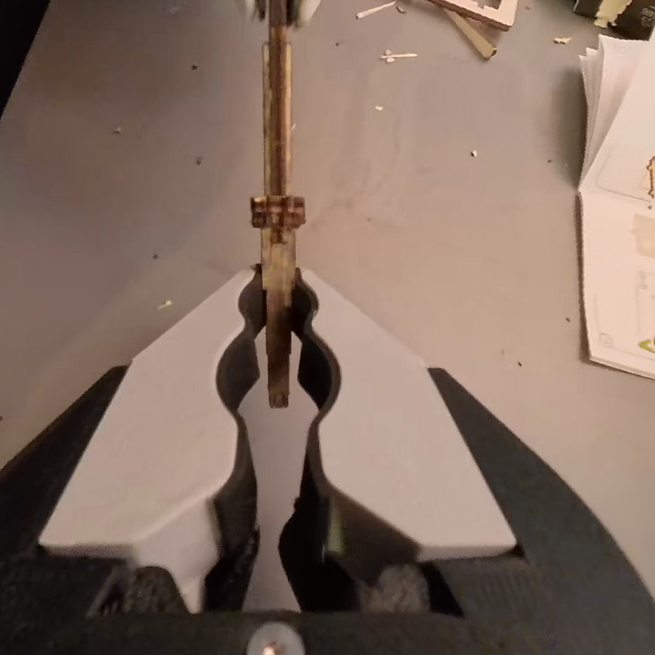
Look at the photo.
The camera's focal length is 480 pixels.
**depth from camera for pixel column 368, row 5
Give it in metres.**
Approx. 0.256 m.

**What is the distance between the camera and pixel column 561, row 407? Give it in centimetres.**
Approx. 20.4 cm.

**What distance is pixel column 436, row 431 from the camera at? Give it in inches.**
Approx. 3.3 in.

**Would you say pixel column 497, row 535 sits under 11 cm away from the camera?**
Yep.

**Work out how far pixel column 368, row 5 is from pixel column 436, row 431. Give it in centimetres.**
Approx. 25.4 cm.

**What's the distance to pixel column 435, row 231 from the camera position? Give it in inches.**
Approx. 8.6 in.

